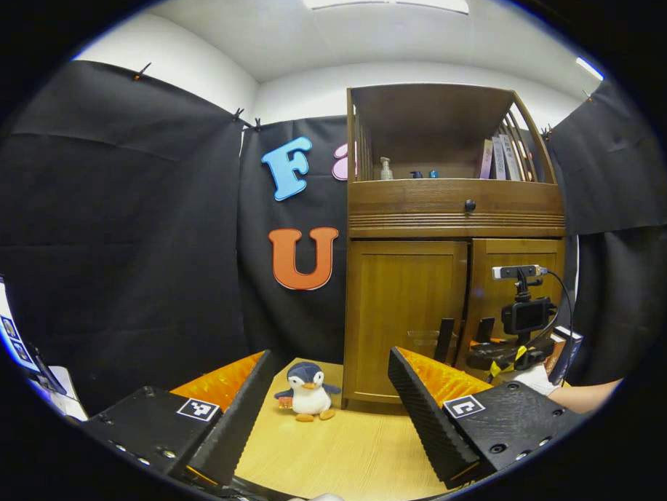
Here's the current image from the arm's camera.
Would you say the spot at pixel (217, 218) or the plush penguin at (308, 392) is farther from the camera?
the spot at pixel (217, 218)
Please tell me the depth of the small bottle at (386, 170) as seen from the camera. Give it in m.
0.829 metres
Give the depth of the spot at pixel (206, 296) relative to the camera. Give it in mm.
825 millimetres
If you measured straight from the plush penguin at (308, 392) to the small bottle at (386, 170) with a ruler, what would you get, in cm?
88.1 centimetres
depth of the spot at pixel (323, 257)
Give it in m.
0.994 metres
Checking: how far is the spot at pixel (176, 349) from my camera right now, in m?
0.665 metres
